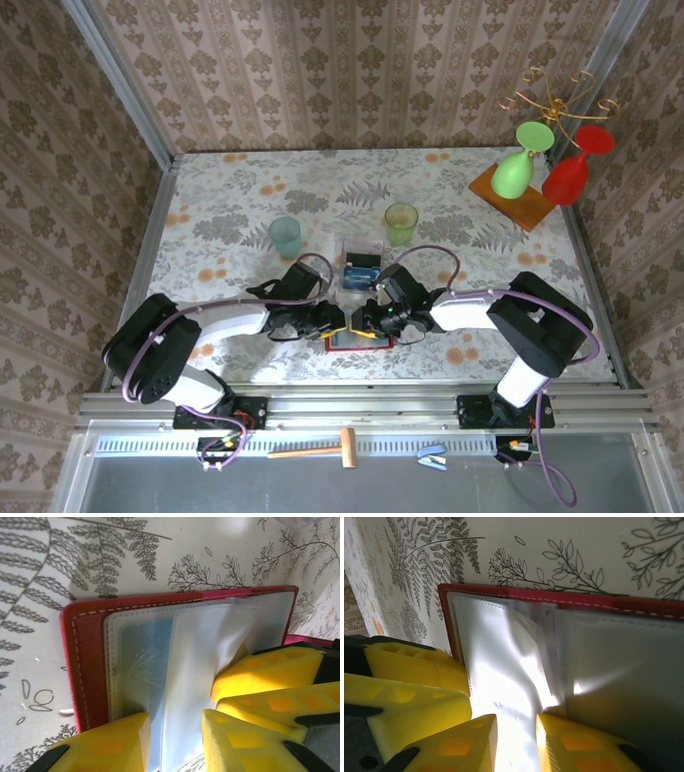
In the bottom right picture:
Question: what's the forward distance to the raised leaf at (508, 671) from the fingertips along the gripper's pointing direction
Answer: 1.5 centimetres.

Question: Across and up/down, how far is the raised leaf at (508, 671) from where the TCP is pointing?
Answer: Left by 0.4 centimetres, up by 1.8 centimetres.

